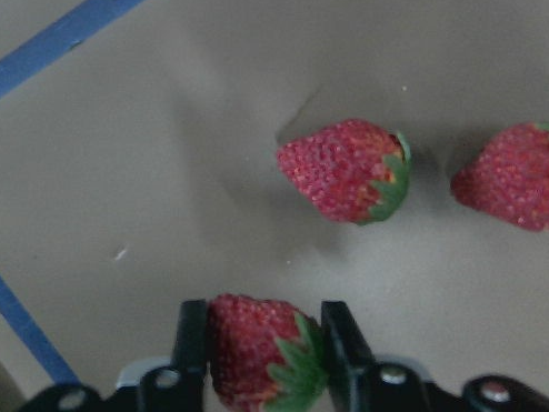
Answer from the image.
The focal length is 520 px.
the strawberry at (520, 181) left-right relation to gripper - Right.
range to the strawberry at (520, 181) - 139 mm.
EE-frame vertical error the strawberry at (520, 181) - Up: 50 mm.
